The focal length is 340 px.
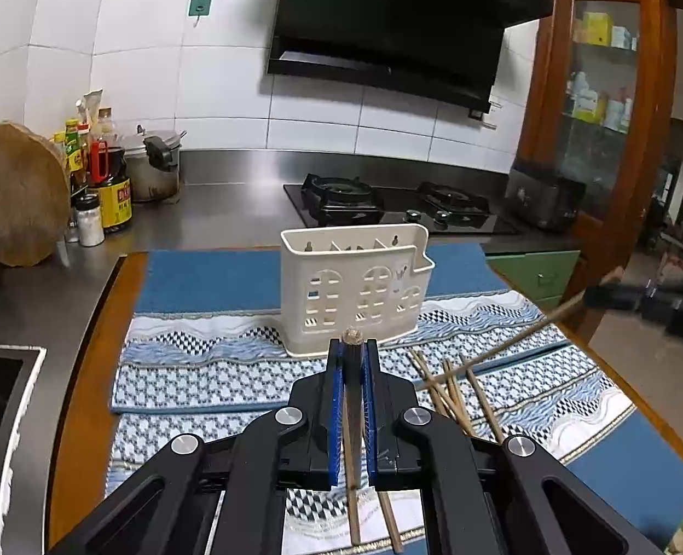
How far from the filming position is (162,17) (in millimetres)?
728

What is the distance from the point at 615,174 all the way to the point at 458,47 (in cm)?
82.0

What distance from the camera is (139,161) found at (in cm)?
75.5

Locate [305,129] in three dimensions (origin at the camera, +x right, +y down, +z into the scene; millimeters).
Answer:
(-131, -518, 1102)

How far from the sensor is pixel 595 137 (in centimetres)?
105.7

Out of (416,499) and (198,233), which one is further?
(198,233)

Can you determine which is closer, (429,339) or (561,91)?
(429,339)

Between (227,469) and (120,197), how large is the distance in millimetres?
792

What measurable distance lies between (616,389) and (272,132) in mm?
1182

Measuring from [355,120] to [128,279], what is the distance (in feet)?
3.13

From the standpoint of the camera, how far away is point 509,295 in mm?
596

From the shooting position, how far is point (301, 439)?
0.08 meters

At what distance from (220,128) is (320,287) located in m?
0.90

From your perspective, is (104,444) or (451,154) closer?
(104,444)

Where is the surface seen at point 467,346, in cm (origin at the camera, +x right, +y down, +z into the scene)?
(17.8, 9.9, 45.2)

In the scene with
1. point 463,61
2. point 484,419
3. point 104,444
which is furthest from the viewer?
point 463,61

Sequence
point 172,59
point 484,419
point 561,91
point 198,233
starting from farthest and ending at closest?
point 561,91 → point 172,59 → point 198,233 → point 484,419

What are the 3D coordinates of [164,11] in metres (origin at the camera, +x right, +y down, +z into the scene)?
(-0.586, -0.845, 0.716)

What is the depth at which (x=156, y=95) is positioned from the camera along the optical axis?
2.843 ft

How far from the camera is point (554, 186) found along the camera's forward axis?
1020 millimetres

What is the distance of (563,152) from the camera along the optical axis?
123.5 cm

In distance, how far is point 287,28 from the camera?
0.83 metres

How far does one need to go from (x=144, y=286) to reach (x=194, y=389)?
0.24 metres
